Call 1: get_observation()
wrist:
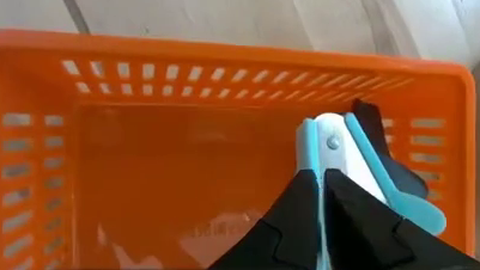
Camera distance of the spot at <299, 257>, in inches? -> About 2.4 inches
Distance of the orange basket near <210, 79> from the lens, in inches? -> About 5.2 inches
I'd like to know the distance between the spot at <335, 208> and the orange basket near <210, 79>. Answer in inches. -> About 2.6 inches
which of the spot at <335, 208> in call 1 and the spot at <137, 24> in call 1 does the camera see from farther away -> The spot at <137, 24> in call 1
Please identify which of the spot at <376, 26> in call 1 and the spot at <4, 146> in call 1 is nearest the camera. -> The spot at <4, 146> in call 1
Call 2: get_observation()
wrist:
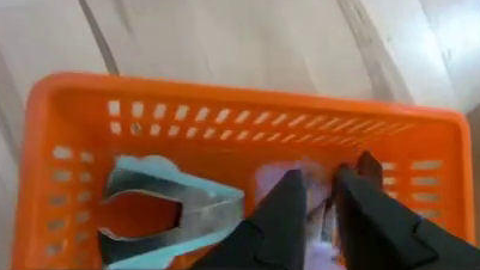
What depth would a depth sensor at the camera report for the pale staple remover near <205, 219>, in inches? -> About 6.2 inches
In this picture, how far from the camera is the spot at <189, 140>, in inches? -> About 6.3 inches
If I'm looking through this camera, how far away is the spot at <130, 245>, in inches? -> About 5.6 inches
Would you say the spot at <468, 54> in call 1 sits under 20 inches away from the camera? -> Yes
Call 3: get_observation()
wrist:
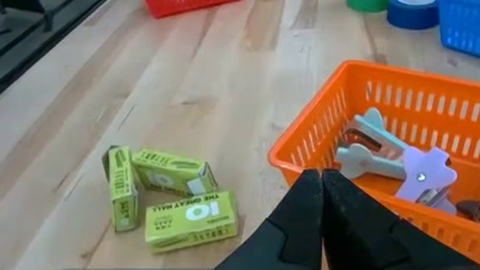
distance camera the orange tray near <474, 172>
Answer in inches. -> About 9.3 inches
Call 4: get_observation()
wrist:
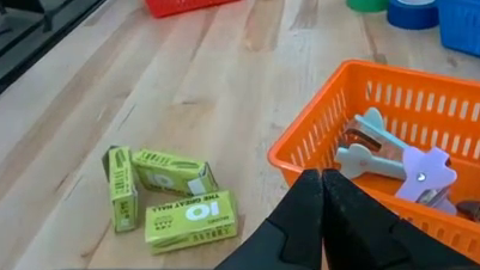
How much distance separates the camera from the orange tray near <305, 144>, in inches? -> About 9.0 inches
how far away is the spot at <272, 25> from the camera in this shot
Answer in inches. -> About 18.1 inches
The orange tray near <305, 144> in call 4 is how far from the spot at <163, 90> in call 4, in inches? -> About 7.7 inches
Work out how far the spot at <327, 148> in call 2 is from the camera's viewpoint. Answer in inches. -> About 7.0 inches
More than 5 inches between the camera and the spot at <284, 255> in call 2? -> No
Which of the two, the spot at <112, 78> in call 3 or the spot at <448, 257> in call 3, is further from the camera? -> The spot at <112, 78> in call 3
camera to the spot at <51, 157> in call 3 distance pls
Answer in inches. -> About 13.0 inches
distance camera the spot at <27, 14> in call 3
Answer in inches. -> About 123.3 inches
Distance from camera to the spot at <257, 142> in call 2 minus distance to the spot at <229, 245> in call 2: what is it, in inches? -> About 3.9 inches
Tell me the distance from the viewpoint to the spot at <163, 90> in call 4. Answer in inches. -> About 15.1 inches
